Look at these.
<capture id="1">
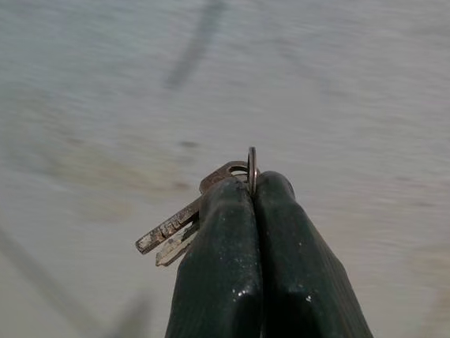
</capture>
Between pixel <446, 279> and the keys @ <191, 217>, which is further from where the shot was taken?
pixel <446, 279>

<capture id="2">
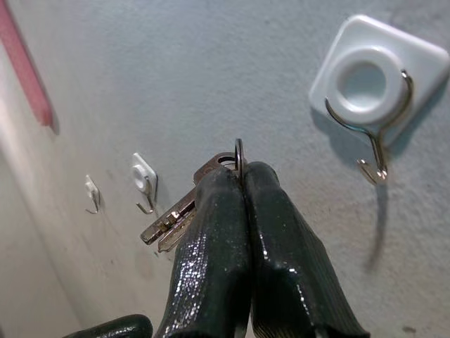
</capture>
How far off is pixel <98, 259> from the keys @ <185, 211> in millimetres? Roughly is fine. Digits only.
626

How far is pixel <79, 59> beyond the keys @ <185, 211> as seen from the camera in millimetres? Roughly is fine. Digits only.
234

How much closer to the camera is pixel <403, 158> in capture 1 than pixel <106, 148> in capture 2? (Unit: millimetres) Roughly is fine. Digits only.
200

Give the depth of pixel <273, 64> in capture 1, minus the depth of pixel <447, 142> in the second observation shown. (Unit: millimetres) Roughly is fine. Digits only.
57

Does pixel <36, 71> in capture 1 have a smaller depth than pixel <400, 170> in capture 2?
no

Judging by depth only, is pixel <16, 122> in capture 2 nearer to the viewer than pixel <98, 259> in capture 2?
no

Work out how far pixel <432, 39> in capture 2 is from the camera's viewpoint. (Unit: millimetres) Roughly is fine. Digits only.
98

